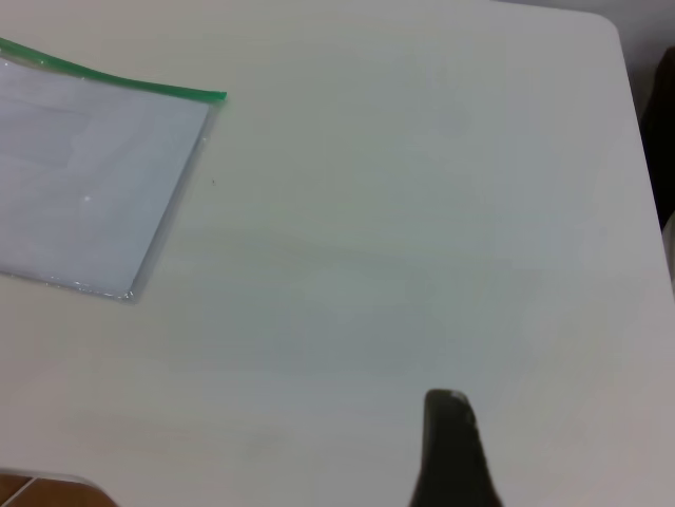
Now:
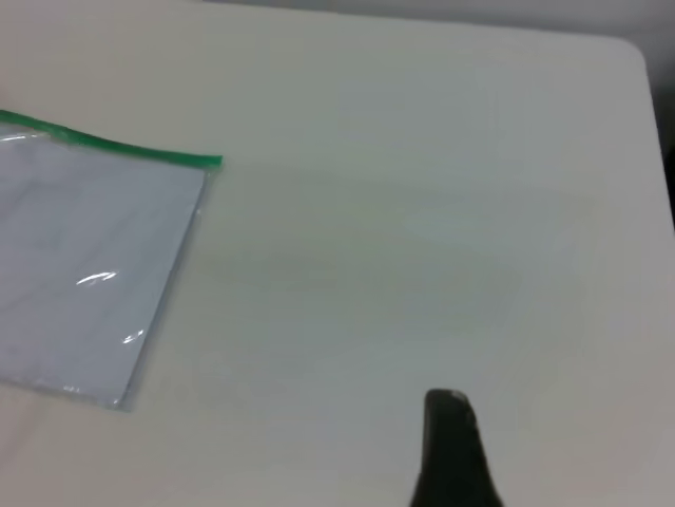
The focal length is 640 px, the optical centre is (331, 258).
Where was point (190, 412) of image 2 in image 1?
[192, 306]
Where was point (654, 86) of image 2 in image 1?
[626, 61]
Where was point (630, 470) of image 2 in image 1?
[608, 364]
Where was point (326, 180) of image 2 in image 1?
[322, 114]
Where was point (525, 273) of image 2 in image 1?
[509, 196]
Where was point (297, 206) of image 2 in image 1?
[295, 136]
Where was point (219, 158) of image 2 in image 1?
[223, 95]
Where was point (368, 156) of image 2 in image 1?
[362, 96]
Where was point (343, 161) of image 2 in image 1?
[338, 99]
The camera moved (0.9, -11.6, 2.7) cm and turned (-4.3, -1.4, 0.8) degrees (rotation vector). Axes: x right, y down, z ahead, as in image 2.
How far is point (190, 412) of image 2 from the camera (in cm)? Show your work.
Match in image 1: (192, 306)
Lens distortion: small
With the camera's turn undone = (192, 306) rotated by (4.3, 1.4, -0.8) degrees = (209, 260)
Shift in y = 260 - 412 = -152 px
Pixels from centre = 260 - 258 = 2 px
Depth = (focal length * move down - pixels from centre * move ahead) / shift = (640 * (-11.6) - 2 * 2.7) / (-152) = (-7424 - 5.4) / (-152) = -7429.4 / (-152) = 48.9 cm
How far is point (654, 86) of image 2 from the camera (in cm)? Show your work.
Match in image 1: (626, 61)
Lens distortion: small
With the camera's turn undone = (626, 61) rotated by (4.3, 1.4, -0.8) degrees = (650, 0)
Shift in y = 0 - 86 = -86 px
Pixels from centre = 0 - 258 = -258 px
Depth = (focal length * move down - pixels from centre * move ahead) / shift = (640 * (-11.6) - (-258) * 2.7) / (-86) = (-7424 - (-696.6)) / (-86) = -6727.4 / (-86) = 78.2 cm
